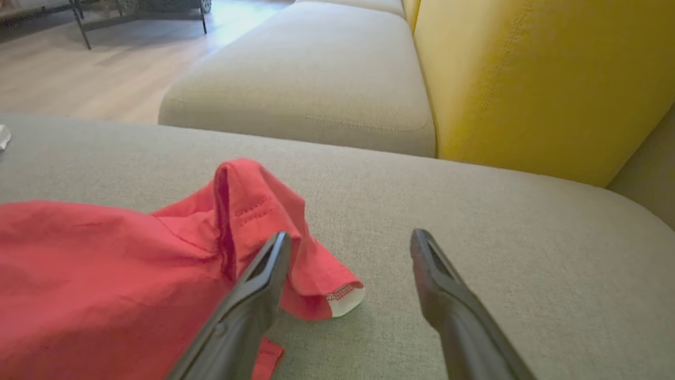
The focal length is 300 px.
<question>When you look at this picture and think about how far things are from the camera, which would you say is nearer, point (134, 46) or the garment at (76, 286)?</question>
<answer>the garment at (76, 286)</answer>
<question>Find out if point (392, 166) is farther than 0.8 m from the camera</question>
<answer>no</answer>
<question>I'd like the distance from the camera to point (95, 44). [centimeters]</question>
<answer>approx. 168.7 cm</answer>
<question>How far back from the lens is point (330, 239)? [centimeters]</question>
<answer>approx. 26.5 cm</answer>
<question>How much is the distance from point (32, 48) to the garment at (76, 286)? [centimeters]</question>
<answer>approx. 224.1 cm</answer>
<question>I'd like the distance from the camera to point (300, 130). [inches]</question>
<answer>approx. 22.4 in</answer>
